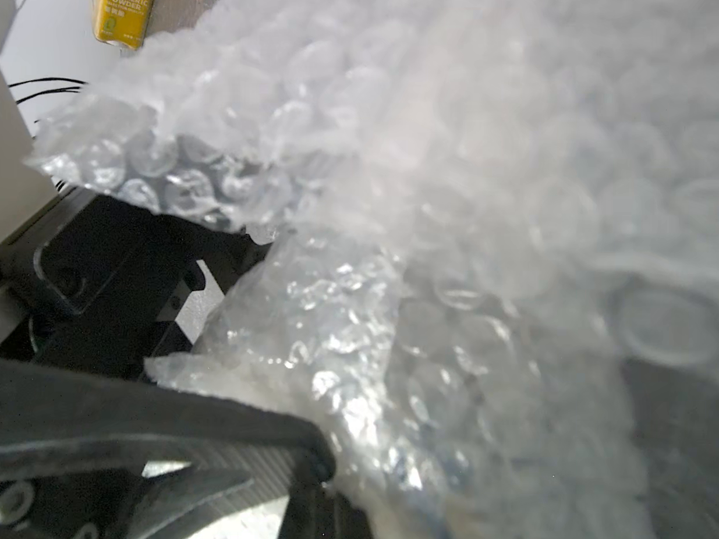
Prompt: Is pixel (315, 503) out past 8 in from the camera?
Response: no

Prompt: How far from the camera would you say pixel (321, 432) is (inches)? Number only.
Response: 3.2

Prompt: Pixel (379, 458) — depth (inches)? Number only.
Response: 3.0

